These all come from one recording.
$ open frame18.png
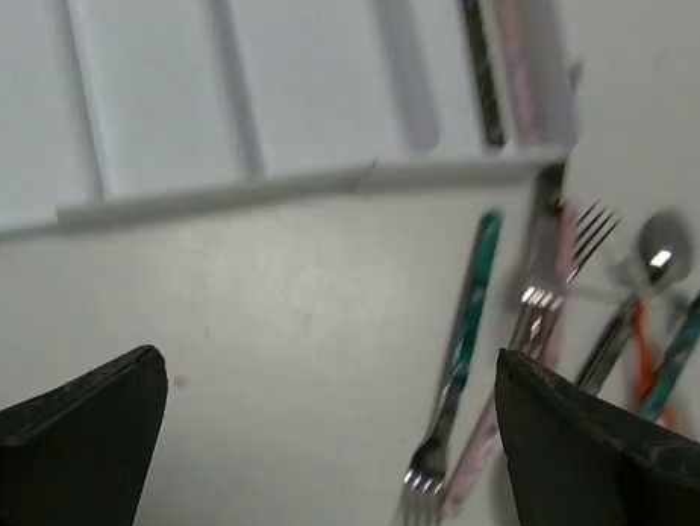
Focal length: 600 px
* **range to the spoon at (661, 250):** 0.43 m
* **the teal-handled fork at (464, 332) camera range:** 0.37 m
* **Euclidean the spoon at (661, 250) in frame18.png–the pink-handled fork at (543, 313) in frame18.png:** 0.12 m
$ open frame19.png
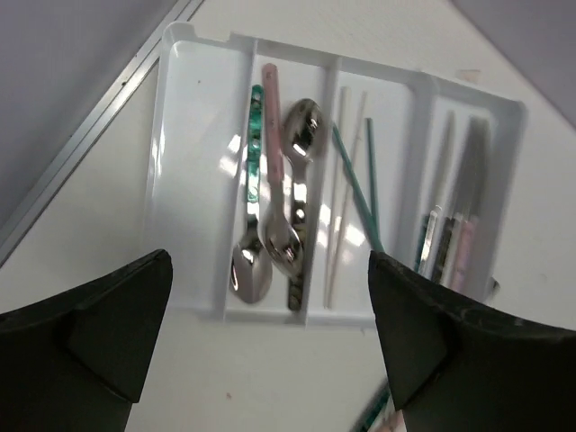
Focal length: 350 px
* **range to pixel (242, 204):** 0.36 m
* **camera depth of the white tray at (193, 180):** 0.35 m
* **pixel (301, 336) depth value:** 0.38 m
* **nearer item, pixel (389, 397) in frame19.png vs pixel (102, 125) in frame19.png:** Pixel (102, 125) in frame19.png
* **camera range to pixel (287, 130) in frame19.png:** 0.34 m
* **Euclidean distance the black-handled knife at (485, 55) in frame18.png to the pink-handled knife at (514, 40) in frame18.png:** 0.02 m
